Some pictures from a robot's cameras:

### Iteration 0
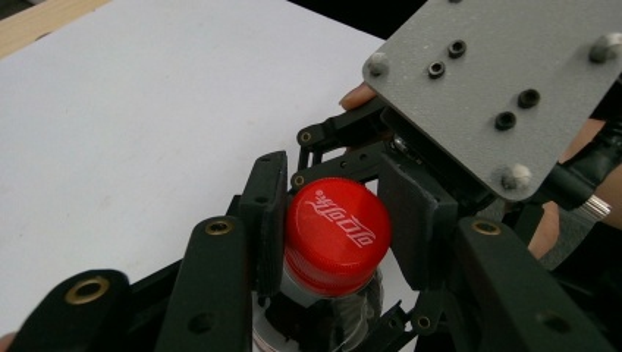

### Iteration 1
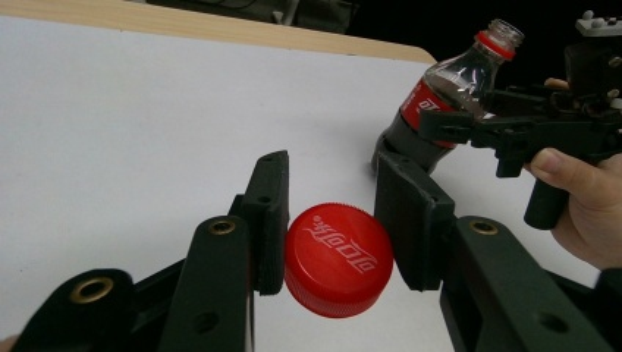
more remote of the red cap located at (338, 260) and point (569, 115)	point (569, 115)
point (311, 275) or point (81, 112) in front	point (311, 275)
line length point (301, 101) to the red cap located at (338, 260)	30.7 cm
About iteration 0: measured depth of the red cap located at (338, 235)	8.9 cm
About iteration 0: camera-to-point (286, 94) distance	38.1 cm
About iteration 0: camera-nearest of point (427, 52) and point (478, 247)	point (478, 247)
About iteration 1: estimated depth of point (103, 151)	23.7 cm
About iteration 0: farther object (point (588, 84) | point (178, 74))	point (178, 74)
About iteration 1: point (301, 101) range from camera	37.2 cm
